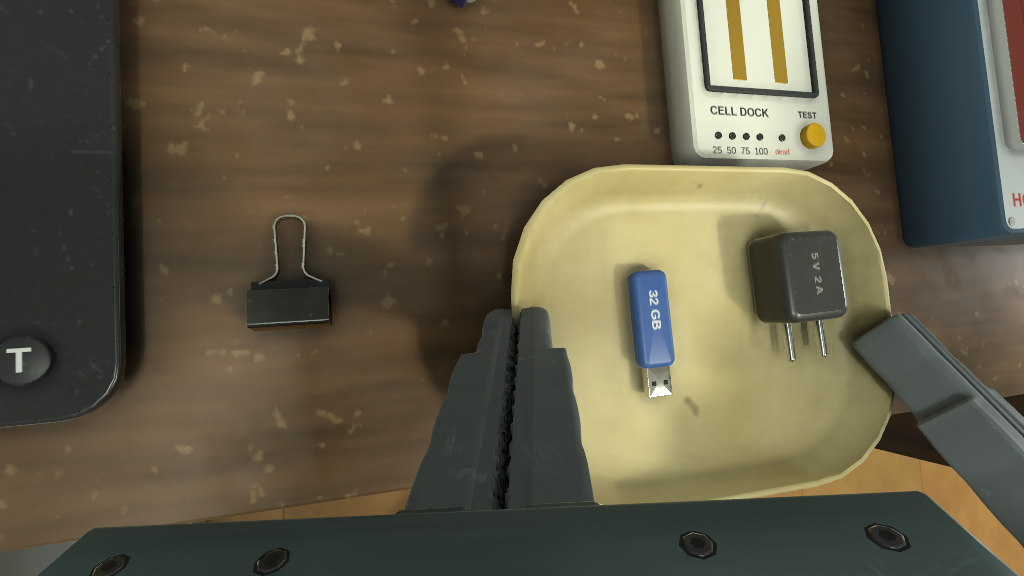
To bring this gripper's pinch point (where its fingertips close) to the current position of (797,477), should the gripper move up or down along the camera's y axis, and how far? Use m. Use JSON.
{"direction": "down", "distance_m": 0.068}

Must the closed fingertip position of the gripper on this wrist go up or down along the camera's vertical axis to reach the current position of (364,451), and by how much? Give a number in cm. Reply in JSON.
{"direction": "down", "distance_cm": 5.6}

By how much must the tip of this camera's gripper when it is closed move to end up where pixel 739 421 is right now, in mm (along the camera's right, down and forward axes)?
(109, 46, 35)

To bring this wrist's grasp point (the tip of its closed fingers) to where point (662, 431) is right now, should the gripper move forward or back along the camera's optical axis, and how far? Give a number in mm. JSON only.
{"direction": "forward", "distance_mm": 24}

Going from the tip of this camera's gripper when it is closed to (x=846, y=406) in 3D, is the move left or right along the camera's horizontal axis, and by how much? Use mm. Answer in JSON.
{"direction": "right", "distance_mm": 168}

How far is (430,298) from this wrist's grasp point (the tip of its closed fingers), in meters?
0.06

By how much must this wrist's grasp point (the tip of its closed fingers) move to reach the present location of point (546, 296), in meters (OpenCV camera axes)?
(0.013, -0.016, 0.015)

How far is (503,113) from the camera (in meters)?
0.26

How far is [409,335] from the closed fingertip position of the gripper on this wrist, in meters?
0.06

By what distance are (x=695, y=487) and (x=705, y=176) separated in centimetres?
14.1

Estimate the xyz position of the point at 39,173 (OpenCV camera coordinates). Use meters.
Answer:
(-0.180, -0.044, 0.188)

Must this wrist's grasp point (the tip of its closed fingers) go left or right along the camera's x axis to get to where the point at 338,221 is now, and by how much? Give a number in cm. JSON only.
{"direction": "left", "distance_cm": 8.5}

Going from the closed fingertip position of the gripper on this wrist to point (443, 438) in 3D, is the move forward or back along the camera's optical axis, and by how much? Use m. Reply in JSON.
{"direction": "back", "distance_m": 0.093}

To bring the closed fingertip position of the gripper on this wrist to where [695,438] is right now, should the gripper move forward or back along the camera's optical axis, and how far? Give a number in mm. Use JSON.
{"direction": "forward", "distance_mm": 28}

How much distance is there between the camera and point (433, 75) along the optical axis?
25.0cm

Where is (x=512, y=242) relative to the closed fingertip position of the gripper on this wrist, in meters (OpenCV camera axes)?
(-0.003, -0.043, 0.047)

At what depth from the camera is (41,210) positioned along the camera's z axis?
7.36 inches

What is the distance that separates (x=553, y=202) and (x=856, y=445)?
18.9cm

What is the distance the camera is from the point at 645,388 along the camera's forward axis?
226mm

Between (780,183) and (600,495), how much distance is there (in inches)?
6.80
